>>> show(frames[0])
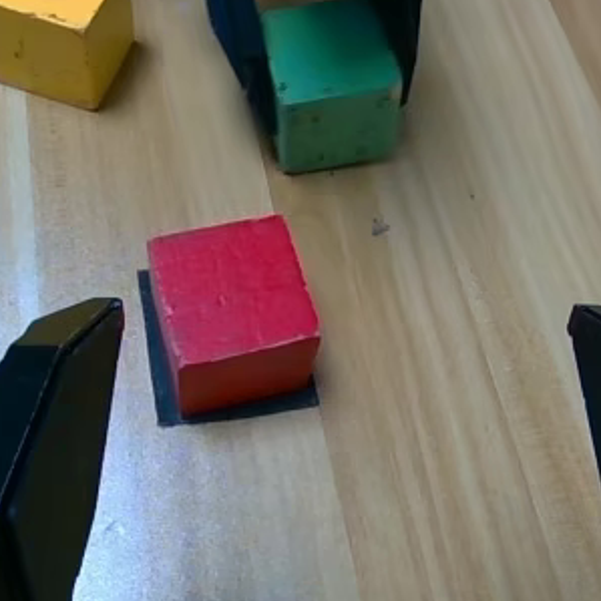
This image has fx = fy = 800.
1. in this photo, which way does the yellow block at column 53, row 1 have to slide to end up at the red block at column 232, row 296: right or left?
right
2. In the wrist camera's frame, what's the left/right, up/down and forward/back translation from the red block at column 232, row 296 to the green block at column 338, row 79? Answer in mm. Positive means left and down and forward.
(-32, -71, 39)
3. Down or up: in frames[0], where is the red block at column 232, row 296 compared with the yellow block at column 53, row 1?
down
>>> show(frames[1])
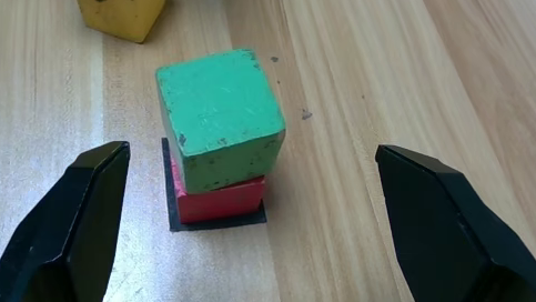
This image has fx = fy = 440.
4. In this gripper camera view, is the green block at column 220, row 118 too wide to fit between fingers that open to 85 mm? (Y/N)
N
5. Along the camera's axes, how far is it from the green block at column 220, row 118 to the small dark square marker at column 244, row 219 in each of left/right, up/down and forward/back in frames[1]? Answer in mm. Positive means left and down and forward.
(-13, 50, 60)
